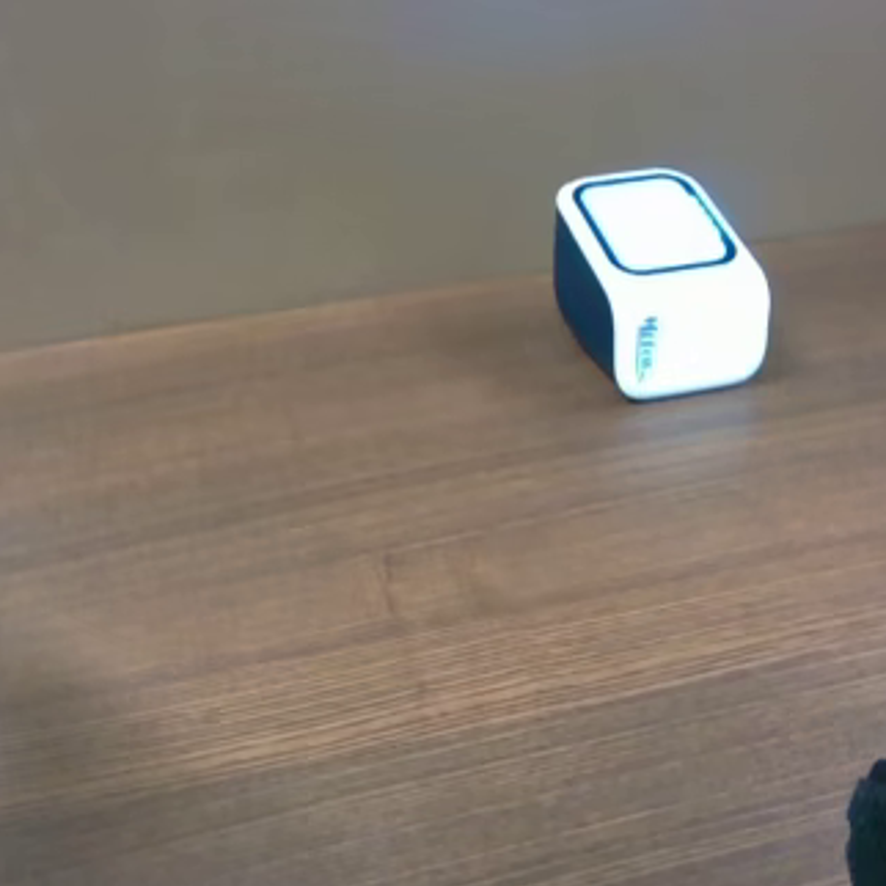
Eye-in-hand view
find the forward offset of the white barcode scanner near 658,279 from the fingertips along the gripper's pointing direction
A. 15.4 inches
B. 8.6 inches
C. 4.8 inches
A.
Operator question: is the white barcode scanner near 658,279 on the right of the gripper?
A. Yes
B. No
A.
